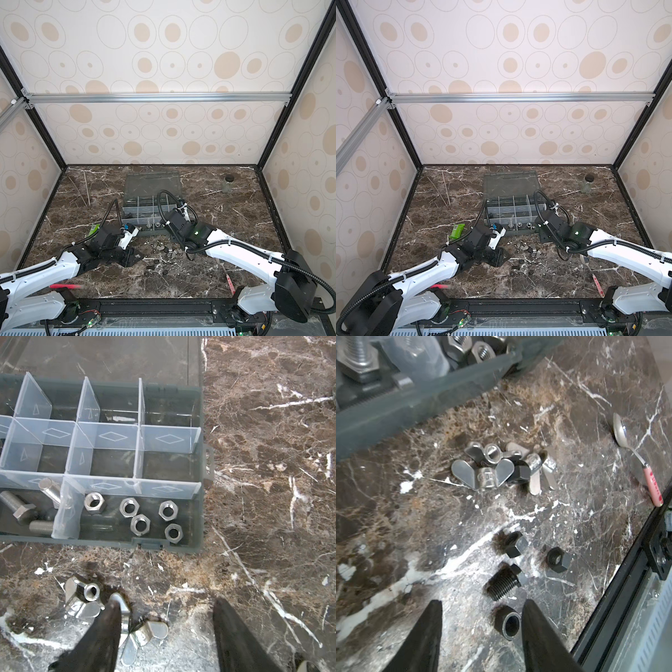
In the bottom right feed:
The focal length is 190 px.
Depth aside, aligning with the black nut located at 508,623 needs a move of 2.4 centimeters to the right and 7.0 centimeters down.
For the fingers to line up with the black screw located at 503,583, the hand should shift 1.9 centimeters to the right.
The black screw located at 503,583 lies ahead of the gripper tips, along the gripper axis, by 5.2 centimeters.
